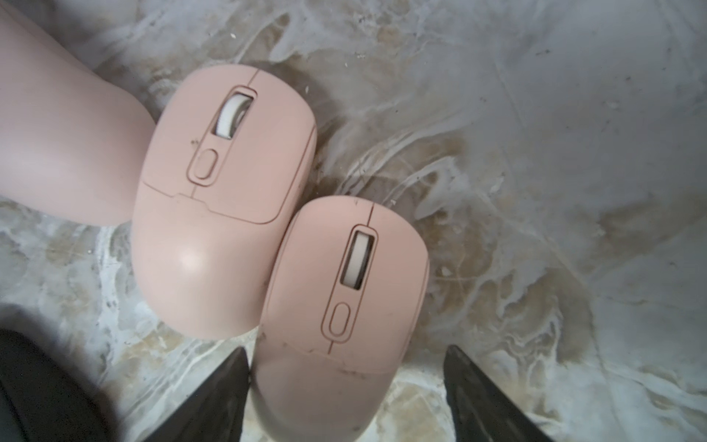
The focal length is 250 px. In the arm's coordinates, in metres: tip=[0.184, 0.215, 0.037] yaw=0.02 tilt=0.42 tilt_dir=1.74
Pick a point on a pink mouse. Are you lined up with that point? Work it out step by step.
Pink mouse: pixel (347, 287)
Going straight down, the gripper lands at: (349, 361)
Error right in the picture ≈ 0.000 m
Error up in the picture ≈ 0.029 m
Picture right, in the arm's axes = (cos(yaw), sin(yaw)) = (cos(0.02), sin(0.02)) = (1.000, 0.020)
Picture up, in the arm's axes = (-sin(yaw), cos(yaw)) = (-0.020, 1.000)
Move = error right × picture right + error up × picture up = 0.000 × (1.000, 0.020) + 0.029 × (-0.020, 1.000) = (-0.001, 0.029) m
New position = tip + move = (0.184, 0.215) + (-0.001, 0.029) = (0.183, 0.244) m
Length of the move = √((-0.001)² + 0.029²) = 0.029 m
Lined up (within 0.02 m)? 0.029 ≥ 0.02, so no
